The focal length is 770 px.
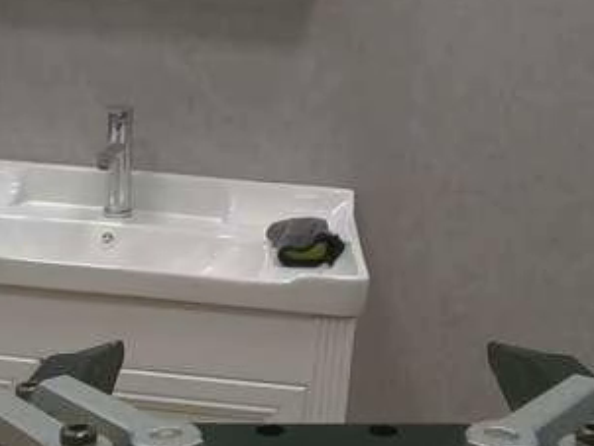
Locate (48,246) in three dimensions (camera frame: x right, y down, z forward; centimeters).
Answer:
(-40.5, 3.8, 123.4)

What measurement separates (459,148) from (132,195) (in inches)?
22.33

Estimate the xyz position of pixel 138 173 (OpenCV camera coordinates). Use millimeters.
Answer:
(-277, -86, 1325)

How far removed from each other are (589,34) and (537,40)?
0.275ft

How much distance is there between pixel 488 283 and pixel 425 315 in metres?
0.123

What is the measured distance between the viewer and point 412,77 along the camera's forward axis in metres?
1.296

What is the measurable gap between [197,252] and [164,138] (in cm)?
22.8

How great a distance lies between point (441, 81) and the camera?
129.5 cm

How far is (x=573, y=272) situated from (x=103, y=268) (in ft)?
2.761

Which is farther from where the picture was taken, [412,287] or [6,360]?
[412,287]

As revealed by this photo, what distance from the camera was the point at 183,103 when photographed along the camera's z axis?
51.74 inches

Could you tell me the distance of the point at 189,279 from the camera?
0.901 meters

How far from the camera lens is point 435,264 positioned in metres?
1.362

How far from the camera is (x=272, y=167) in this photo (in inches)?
52.54

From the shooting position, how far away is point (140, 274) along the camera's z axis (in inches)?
35.30

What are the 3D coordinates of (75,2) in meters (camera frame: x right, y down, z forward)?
(-0.380, -0.378, 1.281)

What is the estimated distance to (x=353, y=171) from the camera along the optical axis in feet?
4.371

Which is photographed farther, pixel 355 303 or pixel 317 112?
pixel 317 112

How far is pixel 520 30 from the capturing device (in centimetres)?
127.5

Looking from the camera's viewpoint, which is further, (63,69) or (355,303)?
(63,69)

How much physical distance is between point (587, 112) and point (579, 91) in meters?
0.039
